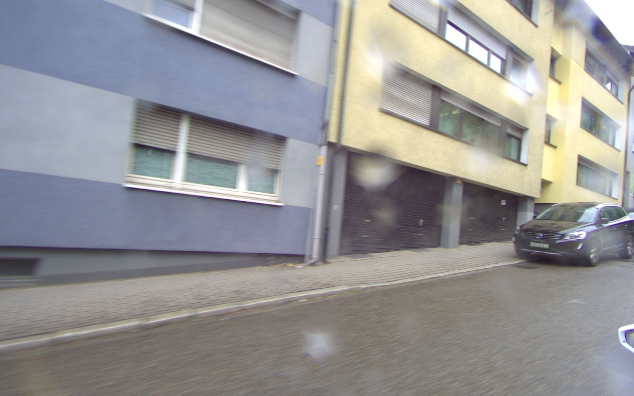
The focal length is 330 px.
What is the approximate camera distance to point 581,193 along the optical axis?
16.4 metres

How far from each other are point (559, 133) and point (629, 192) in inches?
493

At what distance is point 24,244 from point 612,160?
1021 inches

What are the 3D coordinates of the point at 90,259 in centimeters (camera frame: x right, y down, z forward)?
(-369, 91, 524)

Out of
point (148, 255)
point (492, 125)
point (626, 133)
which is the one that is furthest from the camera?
point (626, 133)

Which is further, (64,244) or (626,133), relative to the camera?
(626,133)

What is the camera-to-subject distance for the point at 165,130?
5.92 meters

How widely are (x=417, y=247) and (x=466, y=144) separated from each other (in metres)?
3.78

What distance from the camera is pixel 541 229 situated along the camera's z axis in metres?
8.98

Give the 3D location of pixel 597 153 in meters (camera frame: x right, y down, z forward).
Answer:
(15.11, -2.46, 17.67)

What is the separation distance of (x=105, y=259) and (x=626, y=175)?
28.0 metres

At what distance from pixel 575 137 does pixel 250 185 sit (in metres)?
17.0

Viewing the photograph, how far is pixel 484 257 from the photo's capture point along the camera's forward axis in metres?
9.12

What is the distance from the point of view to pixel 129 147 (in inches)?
222

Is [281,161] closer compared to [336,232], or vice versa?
[281,161]

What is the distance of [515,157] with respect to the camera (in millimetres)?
13203

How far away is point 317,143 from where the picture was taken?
24.6 ft

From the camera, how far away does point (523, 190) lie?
13.1 meters

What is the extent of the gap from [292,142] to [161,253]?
133 inches

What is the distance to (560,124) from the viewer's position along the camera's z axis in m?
15.1

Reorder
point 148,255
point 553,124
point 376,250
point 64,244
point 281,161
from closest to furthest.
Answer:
point 64,244, point 148,255, point 281,161, point 376,250, point 553,124

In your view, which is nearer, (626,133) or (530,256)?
(530,256)

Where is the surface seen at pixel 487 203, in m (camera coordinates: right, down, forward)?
(6.59, 0.10, 12.71)
